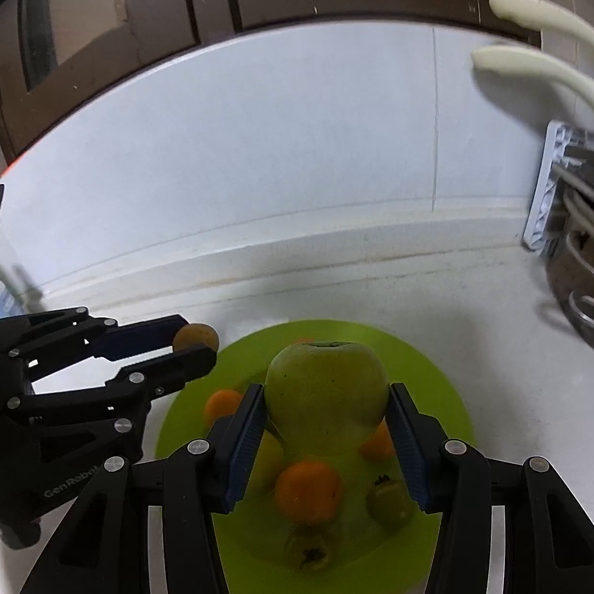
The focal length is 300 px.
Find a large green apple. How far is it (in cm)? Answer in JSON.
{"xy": [326, 390], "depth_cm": 10.1}
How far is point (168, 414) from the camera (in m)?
0.198
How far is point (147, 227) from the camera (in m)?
0.281
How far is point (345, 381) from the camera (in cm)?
10.2
